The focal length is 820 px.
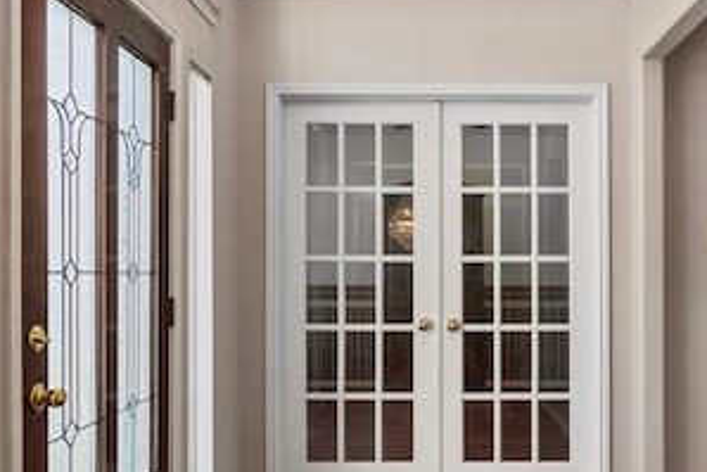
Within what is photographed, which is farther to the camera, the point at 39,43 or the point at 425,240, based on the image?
the point at 425,240

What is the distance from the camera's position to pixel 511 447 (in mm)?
3840

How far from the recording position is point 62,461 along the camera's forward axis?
2.13 metres

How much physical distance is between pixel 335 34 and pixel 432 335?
4.83 feet

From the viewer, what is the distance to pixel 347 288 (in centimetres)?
393

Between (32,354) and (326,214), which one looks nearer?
(32,354)

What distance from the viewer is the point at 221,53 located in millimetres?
3572

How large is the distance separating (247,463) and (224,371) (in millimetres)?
604

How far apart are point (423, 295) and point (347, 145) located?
2.61 ft

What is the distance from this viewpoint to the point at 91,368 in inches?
90.9

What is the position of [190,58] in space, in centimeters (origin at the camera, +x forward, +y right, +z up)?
(316, -59, 66)

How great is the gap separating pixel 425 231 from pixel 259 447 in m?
1.27

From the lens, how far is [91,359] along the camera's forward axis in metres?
2.31

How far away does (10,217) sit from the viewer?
1.81m

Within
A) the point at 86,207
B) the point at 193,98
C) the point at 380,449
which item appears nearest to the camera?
the point at 86,207

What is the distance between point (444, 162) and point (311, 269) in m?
0.81

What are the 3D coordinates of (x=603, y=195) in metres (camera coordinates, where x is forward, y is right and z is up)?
(3.70, 1.16, 0.19)

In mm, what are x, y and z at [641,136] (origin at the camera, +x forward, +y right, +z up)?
(3622, 1309, 452)

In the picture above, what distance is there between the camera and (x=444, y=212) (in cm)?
387

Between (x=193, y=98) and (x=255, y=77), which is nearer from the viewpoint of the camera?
(x=193, y=98)

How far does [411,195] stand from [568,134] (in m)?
0.80

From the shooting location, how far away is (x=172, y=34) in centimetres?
291

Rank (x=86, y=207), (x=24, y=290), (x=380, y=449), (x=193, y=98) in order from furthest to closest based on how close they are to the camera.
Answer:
(x=380, y=449) → (x=193, y=98) → (x=86, y=207) → (x=24, y=290)
